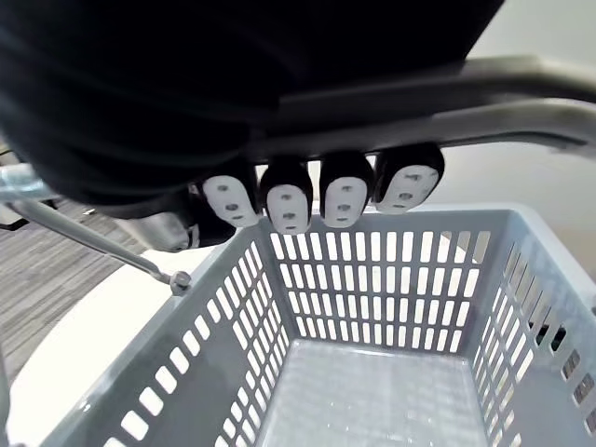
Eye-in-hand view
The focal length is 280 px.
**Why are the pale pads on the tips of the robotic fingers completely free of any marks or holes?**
They are not free of marks, as each visible pale pad bears dark round spots.

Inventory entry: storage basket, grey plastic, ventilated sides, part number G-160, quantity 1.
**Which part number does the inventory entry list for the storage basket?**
G-160

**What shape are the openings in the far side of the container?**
The openings are upright, elongated slots with rounded corners.

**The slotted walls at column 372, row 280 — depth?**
0.300 meters

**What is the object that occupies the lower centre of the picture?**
A grey plastic basket.

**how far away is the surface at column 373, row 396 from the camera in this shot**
0.316 meters

